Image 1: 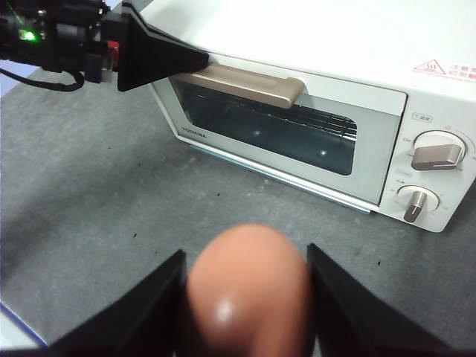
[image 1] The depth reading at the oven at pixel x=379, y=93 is 25.0 cm.
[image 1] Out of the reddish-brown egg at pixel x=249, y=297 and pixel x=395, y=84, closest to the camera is the reddish-brown egg at pixel x=249, y=297.
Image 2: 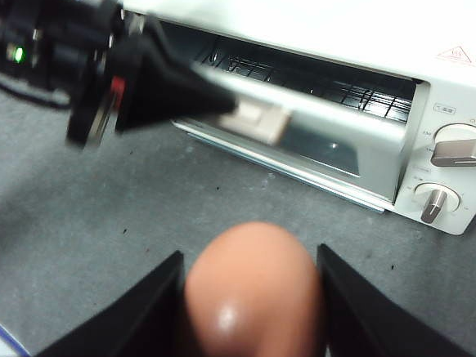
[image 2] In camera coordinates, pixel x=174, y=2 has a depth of 33.6 cm.
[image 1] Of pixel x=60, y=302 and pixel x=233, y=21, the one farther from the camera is pixel x=60, y=302.
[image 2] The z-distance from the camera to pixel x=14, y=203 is 49.8 cm.
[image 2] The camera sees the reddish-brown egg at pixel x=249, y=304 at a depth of 8.7 cm.
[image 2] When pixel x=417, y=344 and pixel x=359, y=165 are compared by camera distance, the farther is pixel x=359, y=165.
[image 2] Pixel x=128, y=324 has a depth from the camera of 7.8 cm.
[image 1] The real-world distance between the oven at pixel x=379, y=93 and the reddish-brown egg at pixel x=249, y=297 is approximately 21.2 cm.
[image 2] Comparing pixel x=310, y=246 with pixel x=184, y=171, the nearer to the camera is pixel x=310, y=246.
